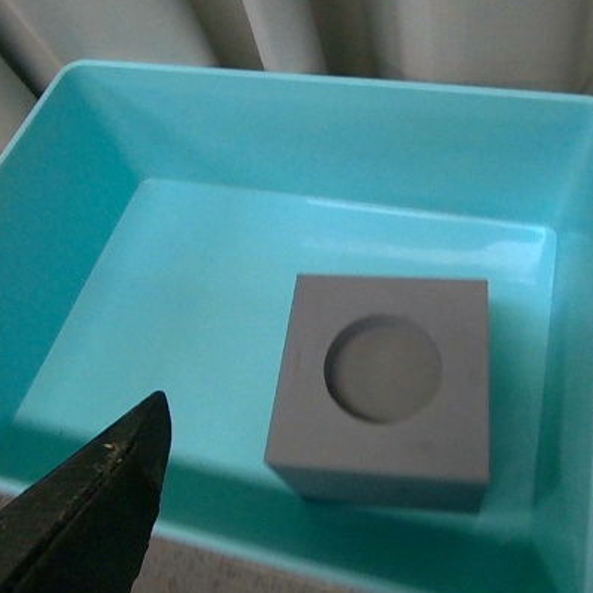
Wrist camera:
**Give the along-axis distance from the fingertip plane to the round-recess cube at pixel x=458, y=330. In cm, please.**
13.8 cm

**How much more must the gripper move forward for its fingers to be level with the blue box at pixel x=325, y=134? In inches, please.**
10.9 in

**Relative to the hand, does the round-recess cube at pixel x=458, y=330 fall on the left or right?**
right

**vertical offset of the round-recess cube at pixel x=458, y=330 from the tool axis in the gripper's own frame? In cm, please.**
down by 8.2 cm

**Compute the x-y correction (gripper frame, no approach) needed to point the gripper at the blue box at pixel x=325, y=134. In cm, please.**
left by 2.6 cm; down by 3.6 cm

